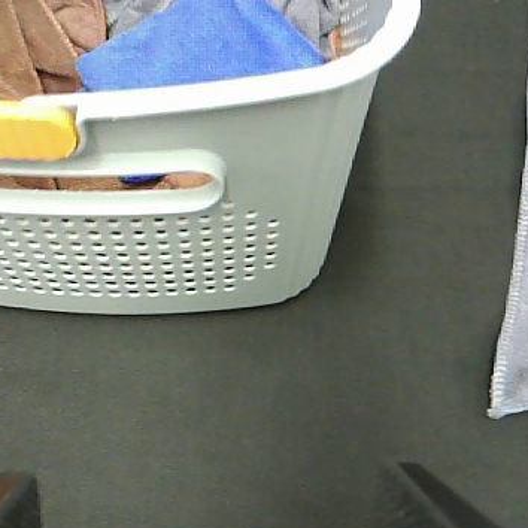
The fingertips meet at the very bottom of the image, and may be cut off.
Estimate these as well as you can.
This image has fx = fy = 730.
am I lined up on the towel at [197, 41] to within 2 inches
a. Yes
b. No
b
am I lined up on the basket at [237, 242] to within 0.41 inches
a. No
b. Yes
a
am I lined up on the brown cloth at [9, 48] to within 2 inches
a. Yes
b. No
b
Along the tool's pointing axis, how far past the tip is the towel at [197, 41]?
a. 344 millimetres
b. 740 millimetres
a
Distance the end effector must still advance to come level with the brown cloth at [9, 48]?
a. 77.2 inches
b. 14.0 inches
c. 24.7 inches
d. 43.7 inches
b
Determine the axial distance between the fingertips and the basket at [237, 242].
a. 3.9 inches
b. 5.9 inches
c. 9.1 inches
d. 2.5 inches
c
